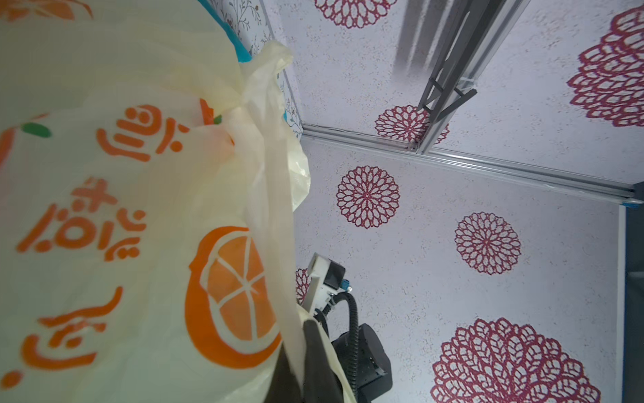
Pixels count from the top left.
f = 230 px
What depth does the camera see the spot at pixel (530, 64) at? (Unit: mm)
The spot at pixel (530, 64) appears at a camera distance of 453 millimeters.
I need the actual distance from the spot at pixel (298, 353) to the spot at pixel (391, 94), not the on-screen one. (Unit: mm)
Measured point to point, the spot at pixel (298, 353) and the spot at pixel (391, 94) are 657 millimeters apart.
Give me the range from the camera to the spot at pixel (298, 353). (Unit: mm)
The spot at pixel (298, 353) has a depth from the camera of 71 millimeters.
Taking depth into account, what's the distance between the spot at pixel (530, 64) and the spot at pixel (525, 243)? (Unit: mm)
The distance from the spot at pixel (530, 64) to the spot at pixel (525, 243) is 470 millimeters.
How much distance lies between the spot at pixel (541, 129) and the spot at pixel (474, 283), point to point? (Unit: mm)
The direct distance between the spot at pixel (541, 129) and the spot at pixel (474, 283) works out to 403 millimeters.
what depth is the spot at pixel (474, 283) at
(Unit: mm)
The spot at pixel (474, 283) is at a depth of 691 millimeters.
